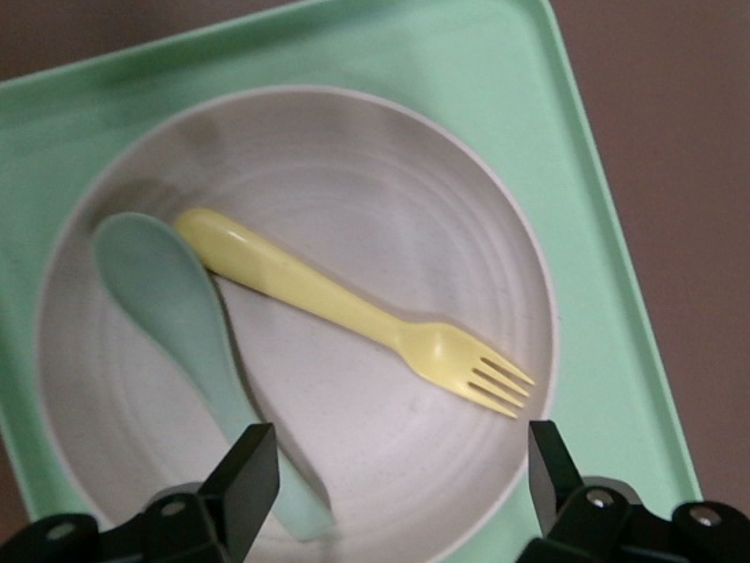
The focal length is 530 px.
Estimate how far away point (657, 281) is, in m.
0.242
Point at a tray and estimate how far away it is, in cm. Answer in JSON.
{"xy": [453, 40], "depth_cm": 23.6}
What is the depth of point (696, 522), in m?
0.103
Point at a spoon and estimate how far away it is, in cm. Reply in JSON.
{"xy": [153, 273], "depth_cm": 19.9}
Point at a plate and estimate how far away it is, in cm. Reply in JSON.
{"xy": [347, 177], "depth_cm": 22.1}
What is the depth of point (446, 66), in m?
0.235
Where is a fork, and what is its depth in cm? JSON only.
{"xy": [446, 355], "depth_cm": 21.9}
